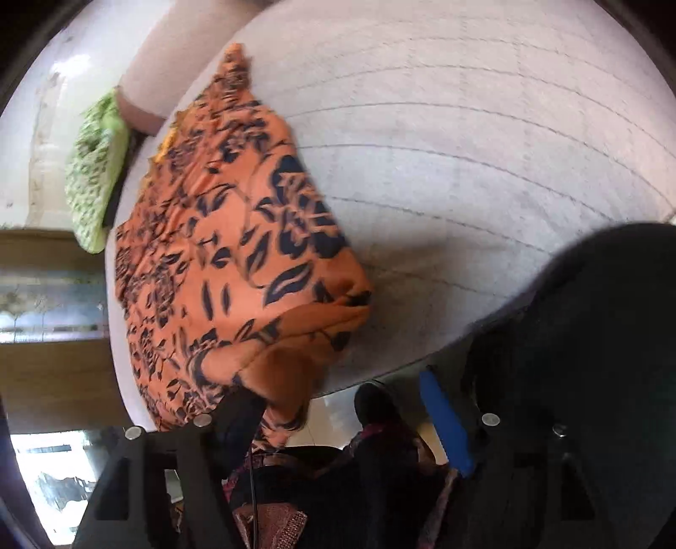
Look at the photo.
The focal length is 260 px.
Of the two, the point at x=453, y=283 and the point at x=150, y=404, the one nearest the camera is the point at x=453, y=283.
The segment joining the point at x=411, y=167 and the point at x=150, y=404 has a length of 0.488 metres.
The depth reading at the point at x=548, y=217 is 0.091 metres.
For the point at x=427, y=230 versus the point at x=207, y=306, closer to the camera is the point at x=427, y=230.
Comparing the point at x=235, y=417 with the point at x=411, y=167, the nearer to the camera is the point at x=235, y=417.
